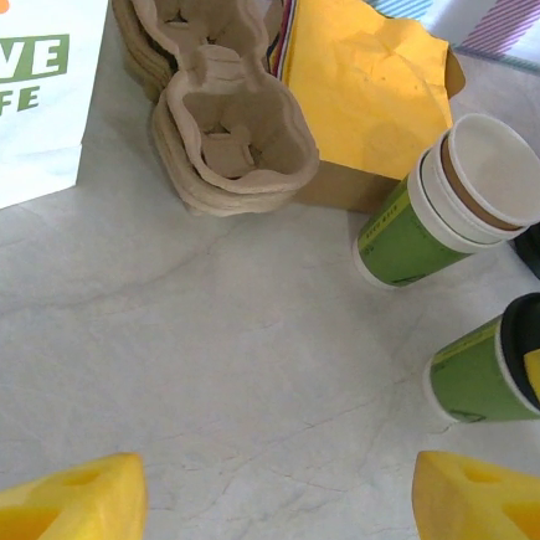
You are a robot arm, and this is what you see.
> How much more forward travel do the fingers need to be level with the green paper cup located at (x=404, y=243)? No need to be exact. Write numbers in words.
Twenty-eight centimetres
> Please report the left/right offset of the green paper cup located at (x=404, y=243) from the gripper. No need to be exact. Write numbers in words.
Right: ten centimetres
